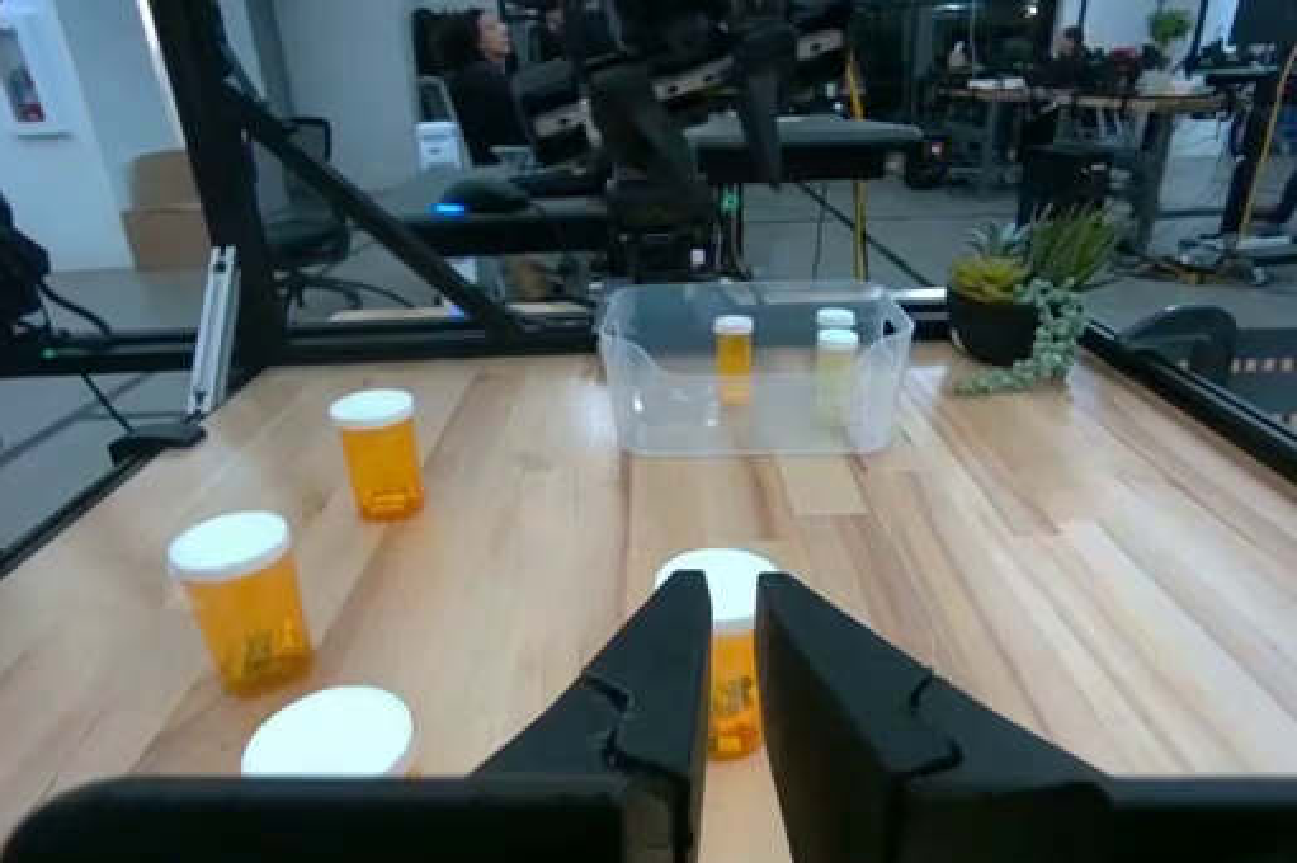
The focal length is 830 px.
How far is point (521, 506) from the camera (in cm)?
48.2
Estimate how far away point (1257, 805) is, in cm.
3.6
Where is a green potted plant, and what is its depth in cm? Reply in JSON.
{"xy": [1013, 328], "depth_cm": 64.3}
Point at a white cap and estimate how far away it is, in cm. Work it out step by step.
Pixel: (338, 734)
Endpoints: (257, 731), (412, 731)
Size in pixels = 412 - 257 = 155 px
True size ≈ 4.1 cm
Depth = focal length * true size / size in pixels = 830 * 4.1 / 155 = 22.0 cm
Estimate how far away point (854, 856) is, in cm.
7.1
